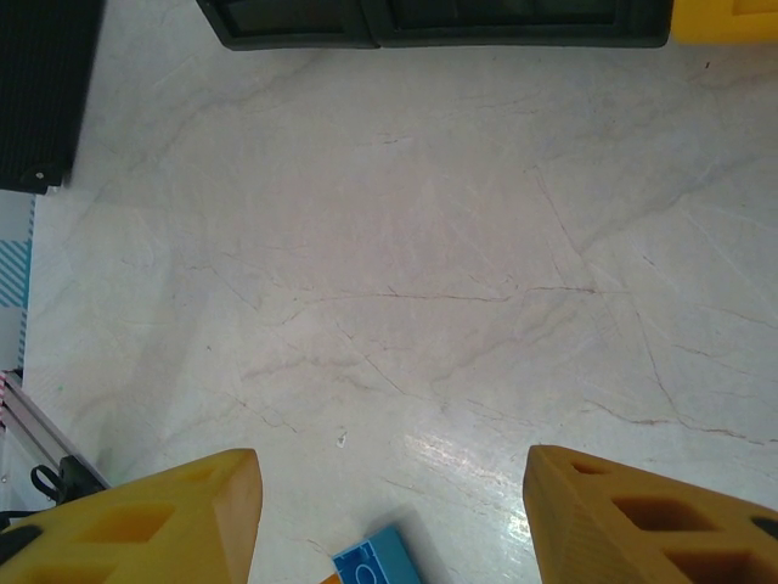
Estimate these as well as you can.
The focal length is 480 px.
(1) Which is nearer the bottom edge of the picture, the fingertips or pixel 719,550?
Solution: pixel 719,550
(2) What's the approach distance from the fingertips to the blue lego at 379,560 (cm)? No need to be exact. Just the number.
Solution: 8
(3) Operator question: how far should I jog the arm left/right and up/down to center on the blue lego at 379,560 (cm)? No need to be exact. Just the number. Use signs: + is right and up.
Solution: (0, -14)
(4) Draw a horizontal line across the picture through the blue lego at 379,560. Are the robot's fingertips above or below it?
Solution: above
